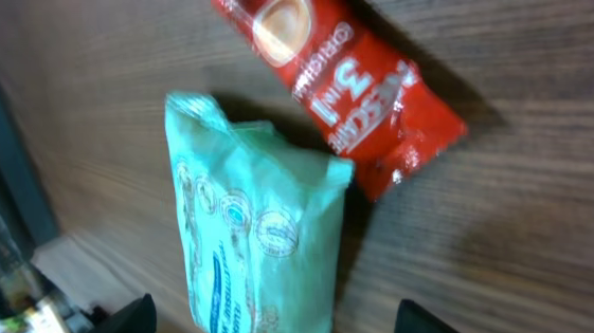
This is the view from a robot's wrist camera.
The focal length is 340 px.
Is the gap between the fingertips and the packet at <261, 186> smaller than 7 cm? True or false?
true
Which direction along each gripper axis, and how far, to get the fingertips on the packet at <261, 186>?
left: 0.4 cm, up: 3.1 cm, forward: 1.7 cm
